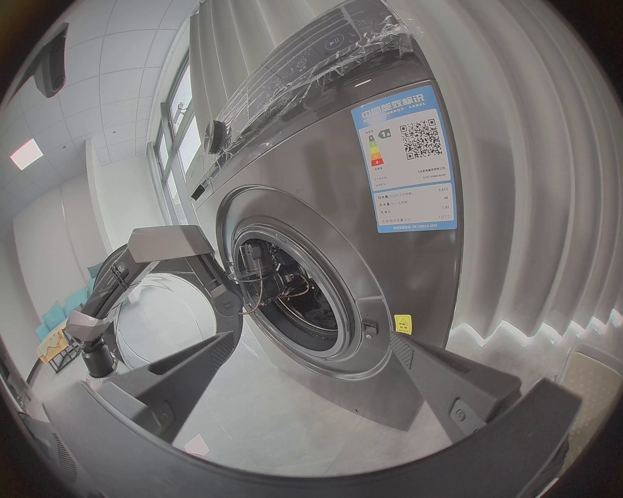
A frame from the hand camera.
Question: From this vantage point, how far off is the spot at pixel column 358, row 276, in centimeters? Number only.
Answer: 18.9

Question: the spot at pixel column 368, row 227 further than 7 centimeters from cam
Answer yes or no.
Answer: Yes

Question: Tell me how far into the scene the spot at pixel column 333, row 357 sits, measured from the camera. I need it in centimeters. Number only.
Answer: 30.5

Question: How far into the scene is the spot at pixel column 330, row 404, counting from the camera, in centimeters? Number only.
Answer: 44.7

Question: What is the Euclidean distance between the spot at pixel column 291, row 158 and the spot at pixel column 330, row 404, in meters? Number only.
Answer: 0.694

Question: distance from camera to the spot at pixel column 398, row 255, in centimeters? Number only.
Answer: 14.3

